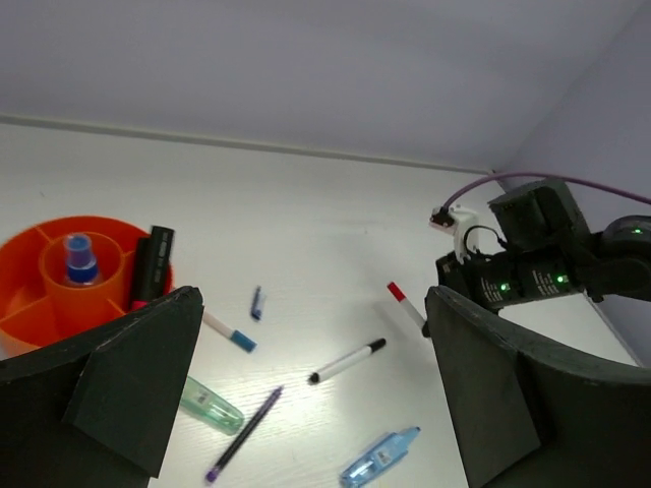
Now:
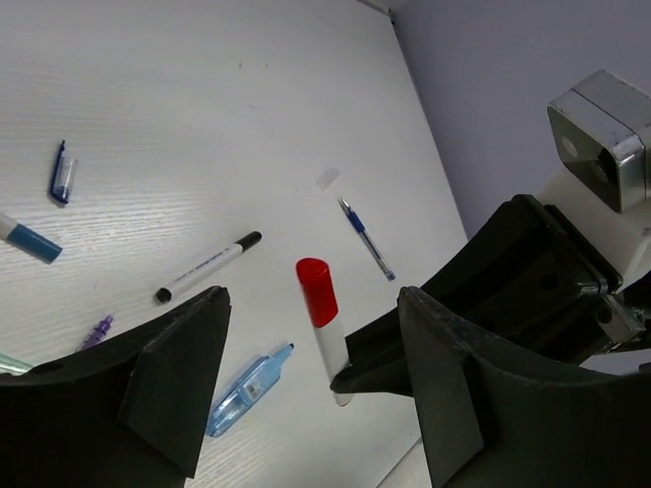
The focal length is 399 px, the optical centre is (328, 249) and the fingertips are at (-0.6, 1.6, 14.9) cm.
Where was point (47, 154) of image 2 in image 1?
[250, 294]
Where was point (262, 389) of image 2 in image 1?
[391, 458]
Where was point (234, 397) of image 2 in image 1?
[369, 463]
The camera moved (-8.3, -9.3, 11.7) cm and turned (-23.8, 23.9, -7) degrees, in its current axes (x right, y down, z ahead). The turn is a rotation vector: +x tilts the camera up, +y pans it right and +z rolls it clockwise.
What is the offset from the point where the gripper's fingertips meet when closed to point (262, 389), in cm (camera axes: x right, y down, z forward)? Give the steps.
In image 1: (391, 458)
Lens distortion: small
Without the rotation = (391, 458) rotated by (23.8, -23.9, 7) degrees = (208, 273)
Shift in y = 273 - 389 = -116 px
Pixels from centre = 273 - 249 = 24 px
Depth = (focal length * move down - pixels from centre * move ahead) / shift = (399 * (-9.3) - 24 * 11.7) / (-116) = (-3710.7 - 280.8) / (-116) = -3991.5 / (-116) = 34.4 cm
Right of the camera = (x - centre x) * depth / focal length = (262 - 328) * 34.4 / 399 = -5.7 cm
Down from the camera = (y - centre y) * depth / focal length = (389 - 249) * 34.4 / 399 = 12.1 cm
From the fingertips = (right, down, depth) - fingertips = (-5.7, 12.1, 34.4) - (-0.6, 1.6, 14.9) = (-5.1, 10.5, 19.5) cm
Between the fingers? no
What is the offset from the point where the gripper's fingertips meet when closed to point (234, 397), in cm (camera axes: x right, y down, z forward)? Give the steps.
In image 1: (369, 463)
Lens distortion: small
Without the rotation = (369, 463) rotated by (23.8, -23.9, 7) degrees = (186, 277)
Shift in y = 277 - 397 = -120 px
Pixels from centre = 277 - 249 = 28 px
Depth = (focal length * move down - pixels from centre * move ahead) / shift = (399 * (-9.3) - 28 * 11.7) / (-120) = (-3710.7 - 327.6) / (-120) = -4038.3 / (-120) = 33.7 cm
Right of the camera = (x - centre x) * depth / focal length = (234 - 328) * 33.7 / 399 = -7.9 cm
Down from the camera = (y - centre y) * depth / focal length = (397 - 249) * 33.7 / 399 = 12.5 cm
From the fingertips = (right, down, depth) - fingertips = (-7.9, 12.5, 33.7) - (-0.6, 1.6, 14.9) = (-7.3, 10.9, 18.8) cm
Between the fingers? no
